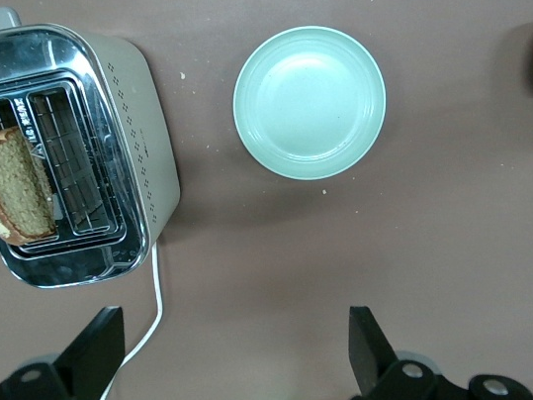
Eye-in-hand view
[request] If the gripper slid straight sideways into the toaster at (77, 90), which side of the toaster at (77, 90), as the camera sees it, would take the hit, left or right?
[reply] right
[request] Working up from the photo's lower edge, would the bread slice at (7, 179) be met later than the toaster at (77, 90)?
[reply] no
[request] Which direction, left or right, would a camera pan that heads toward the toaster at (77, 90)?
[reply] left
